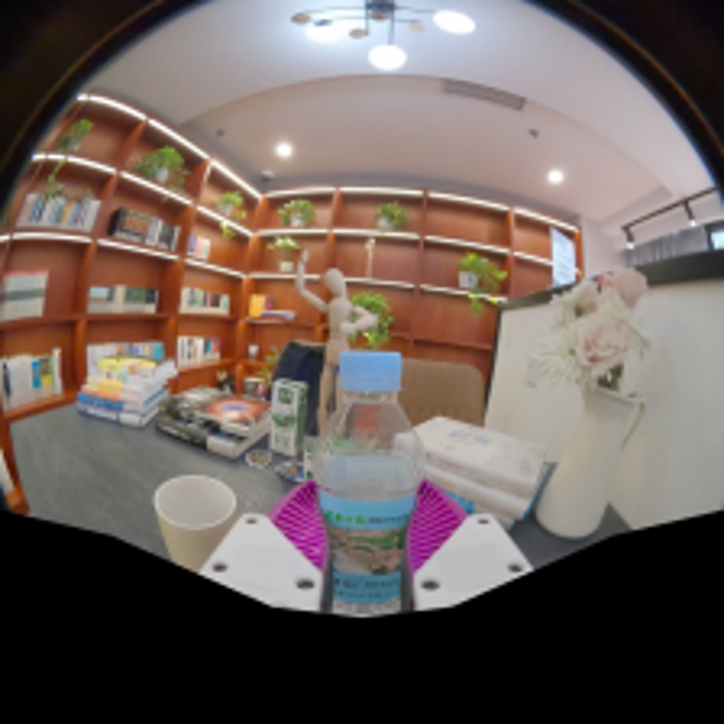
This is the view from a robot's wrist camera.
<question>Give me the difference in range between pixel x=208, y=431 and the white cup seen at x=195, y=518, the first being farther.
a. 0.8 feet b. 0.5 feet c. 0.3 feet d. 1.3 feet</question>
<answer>a</answer>
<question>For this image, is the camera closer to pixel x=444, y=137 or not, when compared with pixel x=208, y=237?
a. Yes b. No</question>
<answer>a</answer>
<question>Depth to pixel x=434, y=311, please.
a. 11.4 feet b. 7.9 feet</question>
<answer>b</answer>
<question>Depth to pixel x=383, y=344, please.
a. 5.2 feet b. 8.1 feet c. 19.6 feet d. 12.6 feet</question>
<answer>b</answer>
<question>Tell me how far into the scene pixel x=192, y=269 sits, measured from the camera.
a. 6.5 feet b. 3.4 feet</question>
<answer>a</answer>
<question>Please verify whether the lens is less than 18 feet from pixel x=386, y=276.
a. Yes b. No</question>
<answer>a</answer>
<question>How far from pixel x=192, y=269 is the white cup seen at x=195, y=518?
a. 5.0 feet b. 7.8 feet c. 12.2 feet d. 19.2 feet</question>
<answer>b</answer>
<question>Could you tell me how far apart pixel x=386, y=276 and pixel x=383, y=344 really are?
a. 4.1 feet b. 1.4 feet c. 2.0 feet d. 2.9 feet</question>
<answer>c</answer>
